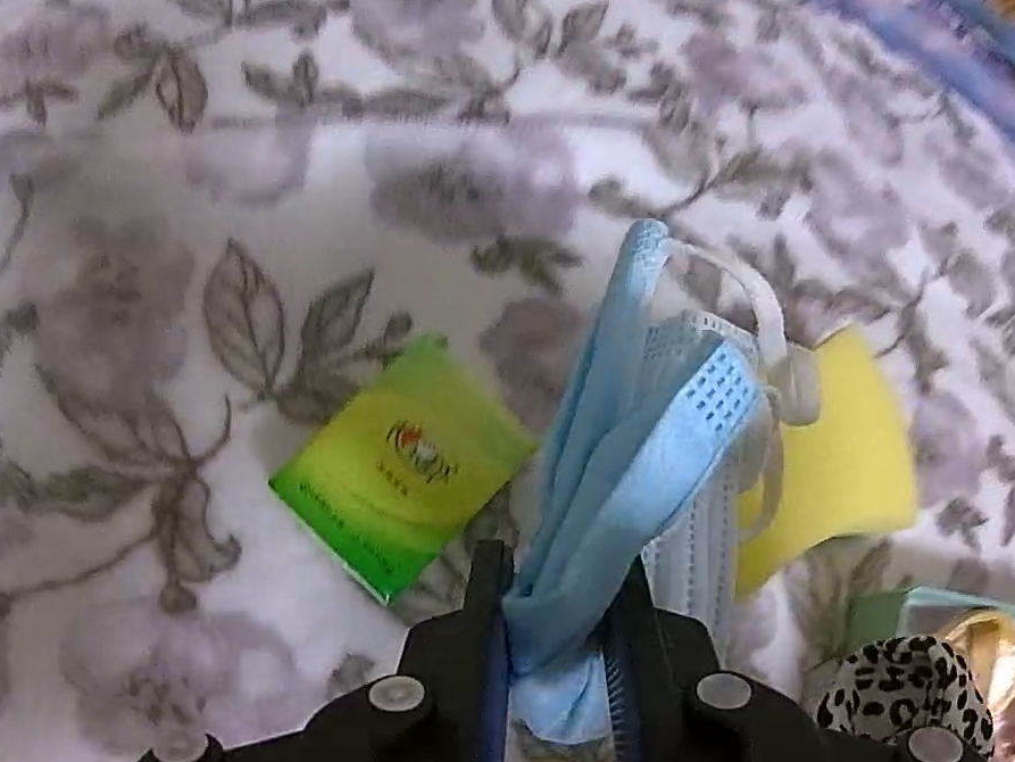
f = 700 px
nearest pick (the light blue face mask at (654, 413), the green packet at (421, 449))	light blue face mask
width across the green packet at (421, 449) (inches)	2.4
